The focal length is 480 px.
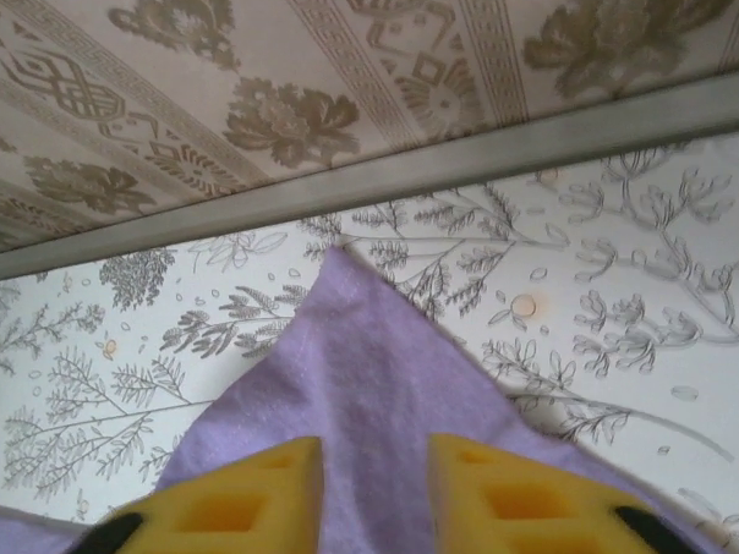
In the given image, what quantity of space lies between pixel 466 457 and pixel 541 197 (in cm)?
13.8

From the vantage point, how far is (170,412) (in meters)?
0.24

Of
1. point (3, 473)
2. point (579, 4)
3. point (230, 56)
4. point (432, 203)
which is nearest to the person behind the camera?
point (579, 4)

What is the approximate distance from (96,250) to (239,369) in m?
0.16

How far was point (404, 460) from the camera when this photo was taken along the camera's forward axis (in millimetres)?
185

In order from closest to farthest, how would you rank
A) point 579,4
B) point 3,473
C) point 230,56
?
point 579,4
point 230,56
point 3,473

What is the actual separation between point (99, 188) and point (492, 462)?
28.5cm

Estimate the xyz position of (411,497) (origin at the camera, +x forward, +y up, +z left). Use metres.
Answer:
(0.180, -0.083, -0.016)

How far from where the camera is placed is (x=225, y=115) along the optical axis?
216 millimetres

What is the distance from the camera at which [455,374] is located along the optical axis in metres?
0.19

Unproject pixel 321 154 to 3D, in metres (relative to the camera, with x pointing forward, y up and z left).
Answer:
(0.248, 0.063, 0.025)

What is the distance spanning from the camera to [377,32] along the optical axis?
0.17 meters

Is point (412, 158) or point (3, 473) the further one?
point (3, 473)

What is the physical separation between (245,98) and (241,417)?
0.14m

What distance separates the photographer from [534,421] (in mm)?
171

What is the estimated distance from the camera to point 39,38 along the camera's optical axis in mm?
172

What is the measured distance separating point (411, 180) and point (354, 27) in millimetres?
74

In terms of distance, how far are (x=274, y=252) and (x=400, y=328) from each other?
0.08 m

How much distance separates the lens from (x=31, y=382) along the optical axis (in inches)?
11.35

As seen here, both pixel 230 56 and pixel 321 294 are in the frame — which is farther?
pixel 321 294

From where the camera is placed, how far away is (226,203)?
0.28 metres

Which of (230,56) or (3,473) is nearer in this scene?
(230,56)

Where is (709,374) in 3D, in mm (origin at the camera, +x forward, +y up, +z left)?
(153, -32, -110)
